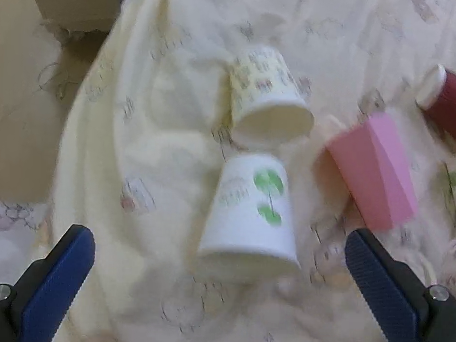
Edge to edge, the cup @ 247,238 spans six centimetres.
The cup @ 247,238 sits seventeen centimetres from the camera.
